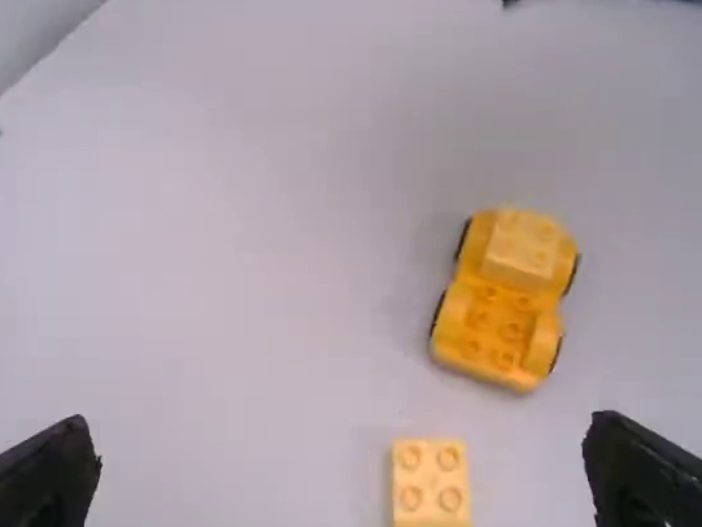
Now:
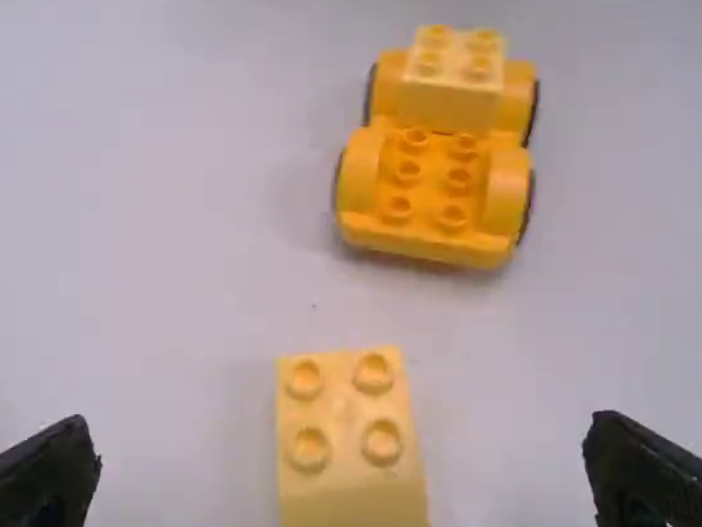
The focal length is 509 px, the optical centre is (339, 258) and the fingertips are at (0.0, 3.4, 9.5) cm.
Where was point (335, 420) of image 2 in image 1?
[426, 483]
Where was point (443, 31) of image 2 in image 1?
[518, 222]
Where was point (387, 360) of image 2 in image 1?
[458, 452]
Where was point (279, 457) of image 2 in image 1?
[394, 499]
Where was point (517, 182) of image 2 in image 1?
[550, 342]
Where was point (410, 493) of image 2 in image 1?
out of view
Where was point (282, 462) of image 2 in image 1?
[395, 502]
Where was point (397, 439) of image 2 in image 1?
[460, 499]
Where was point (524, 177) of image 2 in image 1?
[555, 340]
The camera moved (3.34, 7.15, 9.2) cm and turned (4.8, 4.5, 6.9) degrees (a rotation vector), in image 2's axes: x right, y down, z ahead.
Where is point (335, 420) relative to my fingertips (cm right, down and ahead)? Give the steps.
Same point in image 1: (426, 483)
Lens distortion: small
With the camera's turn undone = (426, 483) rotated by (-4.8, -4.5, -6.9) degrees = (418, 522)
Disparity in y = 522 - 420 = 102 px
Pixels from centre = 522 - 258 = 264 px
Depth = (focal length * move down - pixels from centre * move ahead) / disparity = (509 * 7.15 - 264 * 9.2) / 102 = (3639.35 - 2428.8) / 102 = 1210.55 / 102 = 11.9 cm
Right of the camera = (x - centre x) * depth / focal length = (335 - 339) * 11.9 / 509 = -0.1 cm
Down from the camera = (y - centre y) * depth / focal length = (420 - 258) * 11.9 / 509 = 3.8 cm
Offset = (right, down, depth) - fingertips = (-0.1, 3.8, 11.9) - (0.0, 3.4, 9.5) = (-0.1, 0.4, 2.4) cm
Would closing now pinch that exact spot? no
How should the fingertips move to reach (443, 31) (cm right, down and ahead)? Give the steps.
Same point in image 1: (518, 222)
Lens distortion: small
With the camera's turn undone = (518, 222) rotated by (-4.8, -4.5, -6.9) degrees = (471, 247)
Disparity in y = 247 - 31 = 216 px
Pixels from centre = 247 - 258 = -11 px
Depth = (focal length * move down - pixels from centre * move ahead) / disparity = (509 * 7.15 - (-11) * 9.2) / 216 = (3639.35 - (-101.2)) / 216 = 3740.55 / 216 = 17.3 cm
Right of the camera = (x - centre x) * depth / focal length = (443 - 339) * 17.3 / 509 = 3.5 cm
Down from the camera = (y - centre y) * depth / focal length = (31 - 258) * 17.3 / 509 = -7.7 cm
Offset = (right, down, depth) - fingertips = (3.5, -7.7, 17.3) - (0.0, 3.4, 9.5) = (3.5, -11.1, 7.8) cm
Would closing now pinch that exact spot? no
